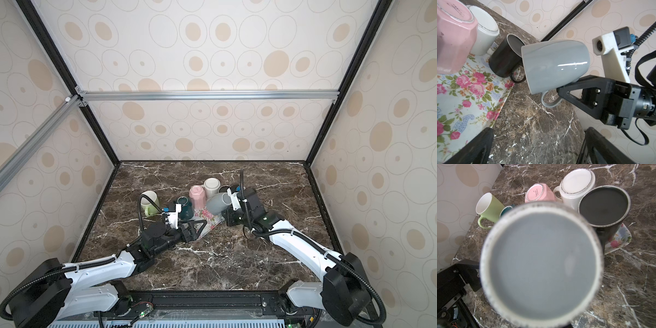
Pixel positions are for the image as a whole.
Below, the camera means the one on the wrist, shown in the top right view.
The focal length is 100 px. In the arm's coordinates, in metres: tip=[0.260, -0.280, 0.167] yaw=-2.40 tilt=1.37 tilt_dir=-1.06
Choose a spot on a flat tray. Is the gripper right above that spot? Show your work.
Flat tray: at (448, 97)
Where the gripper would land: (472, 156)
Gap right in the picture: about -0.080 m
Gap up in the picture: about 0.074 m
Picture right, in the arm's axes = (cos(yaw), sin(yaw)) = (cos(-2.40), sin(-2.40)) = (-0.737, -0.675)
Picture up, in the arm's axes = (-sin(yaw), cos(yaw)) = (0.675, -0.737)
Move = gap right * picture right + gap up * picture up = -0.080 * (-0.737, -0.675) + 0.074 * (0.675, -0.737) = (0.109, -0.001) m
Target = tip + move = (0.260, -0.280) + (0.109, -0.001) = (0.369, -0.281) m
Length of the move = sqrt(0.109^2 + (-0.001)^2) = 0.109 m
Lined up (within 0.02 m)? 0.109 >= 0.02, so no
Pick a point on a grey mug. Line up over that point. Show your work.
Grey mug: at (555, 65)
Where the gripper would land: (472, 156)
Gap right in the picture: about 0.003 m
Gap up in the picture: about 0.082 m
Picture right, in the arm's axes = (cos(yaw), sin(yaw)) = (cos(-2.40), sin(-2.40)) = (-0.737, -0.675)
Picture up, in the arm's axes = (-sin(yaw), cos(yaw)) = (0.675, -0.737)
Move = gap right * picture right + gap up * picture up = 0.003 * (-0.737, -0.675) + 0.082 * (0.675, -0.737) = (0.053, -0.062) m
Target = tip + move = (0.260, -0.280) + (0.053, -0.062) = (0.313, -0.342) m
Length of the move = sqrt(0.053^2 + (-0.062)^2) = 0.082 m
Already lined up (within 0.02 m)? 0.082 >= 0.02, so no
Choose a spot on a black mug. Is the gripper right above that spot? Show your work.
Black mug: at (504, 60)
Where the gripper would land: (472, 156)
Gap right in the picture: about -0.029 m (as if seen from straight overhead; perspective puts the point's pixel right of the landing spot)
Gap up in the picture: about 0.184 m
Picture right, in the arm's axes = (cos(yaw), sin(yaw)) = (cos(-2.40), sin(-2.40)) = (-0.737, -0.675)
Picture up, in the arm's axes = (-sin(yaw), cos(yaw)) = (0.675, -0.737)
Move = gap right * picture right + gap up * picture up = -0.029 * (-0.737, -0.675) + 0.184 * (0.675, -0.737) = (0.146, -0.116) m
Target = tip + move = (0.260, -0.280) + (0.146, -0.116) = (0.406, -0.396) m
Length of the move = sqrt(0.146^2 + (-0.116)^2) = 0.186 m
Lined up (within 0.02 m)? 0.186 >= 0.02, so no
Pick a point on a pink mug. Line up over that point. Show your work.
Pink mug: at (451, 40)
Where the gripper would land: (472, 156)
Gap right in the picture: about -0.119 m
Gap up in the picture: about 0.107 m
Picture right, in the arm's axes = (cos(yaw), sin(yaw)) = (cos(-2.40), sin(-2.40)) = (-0.737, -0.675)
Picture up, in the arm's axes = (-sin(yaw), cos(yaw)) = (0.675, -0.737)
Move = gap right * picture right + gap up * picture up = -0.119 * (-0.737, -0.675) + 0.107 * (0.675, -0.737) = (0.160, 0.001) m
Target = tip + move = (0.260, -0.280) + (0.160, 0.001) = (0.420, -0.279) m
Length of the move = sqrt(0.160^2 + 0.001^2) = 0.160 m
Already lined up (within 0.02 m)? 0.160 >= 0.02, so no
